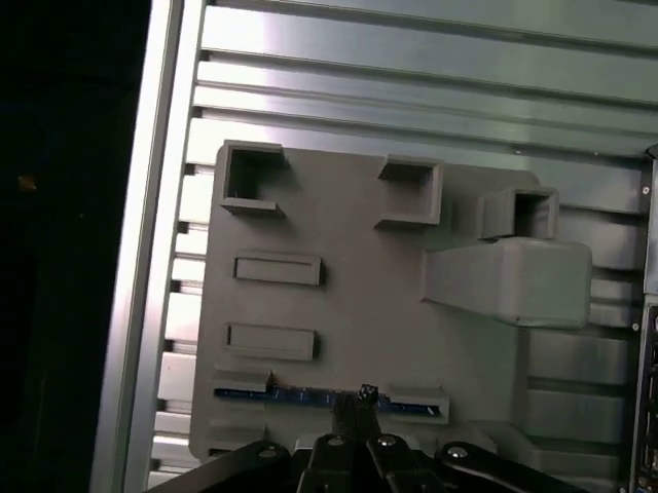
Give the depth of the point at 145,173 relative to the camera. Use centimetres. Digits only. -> 27.0
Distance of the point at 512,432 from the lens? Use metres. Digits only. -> 0.250
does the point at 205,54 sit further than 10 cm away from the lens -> Yep
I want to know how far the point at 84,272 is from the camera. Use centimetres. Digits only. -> 102.8
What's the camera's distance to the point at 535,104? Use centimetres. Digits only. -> 27.9
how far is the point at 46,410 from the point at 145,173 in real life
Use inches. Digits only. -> 41.4
